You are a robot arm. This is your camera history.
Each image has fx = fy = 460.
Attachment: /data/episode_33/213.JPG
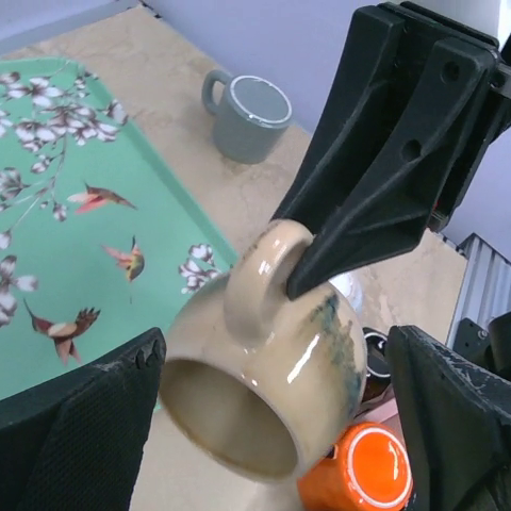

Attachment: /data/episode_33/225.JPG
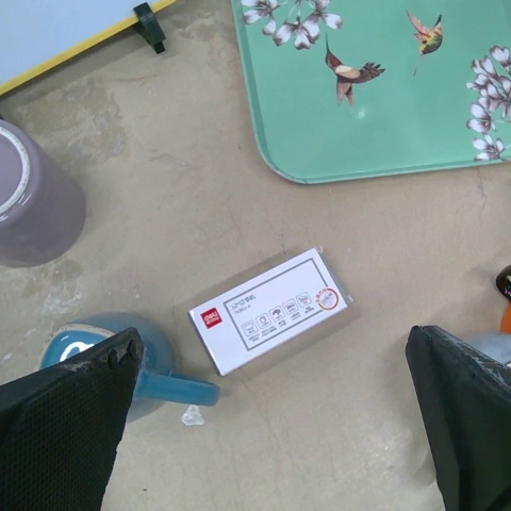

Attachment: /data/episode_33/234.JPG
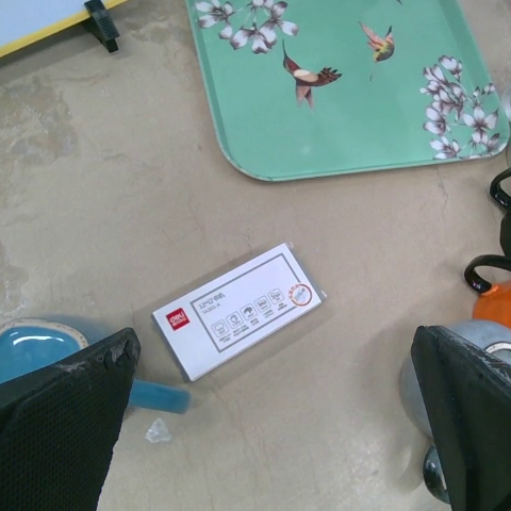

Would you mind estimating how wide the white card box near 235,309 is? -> 5.6 cm
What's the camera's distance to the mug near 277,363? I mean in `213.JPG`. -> 18.7 cm
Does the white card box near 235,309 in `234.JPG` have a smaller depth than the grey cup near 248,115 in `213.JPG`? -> Yes
